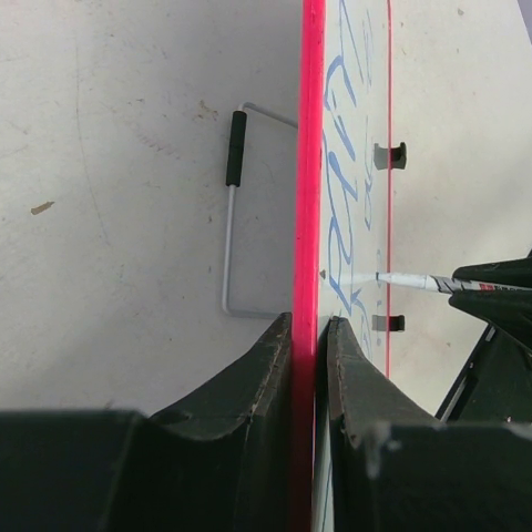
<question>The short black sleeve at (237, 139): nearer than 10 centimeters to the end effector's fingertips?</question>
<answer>no</answer>
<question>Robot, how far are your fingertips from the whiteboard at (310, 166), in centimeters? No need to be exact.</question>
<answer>5</answer>
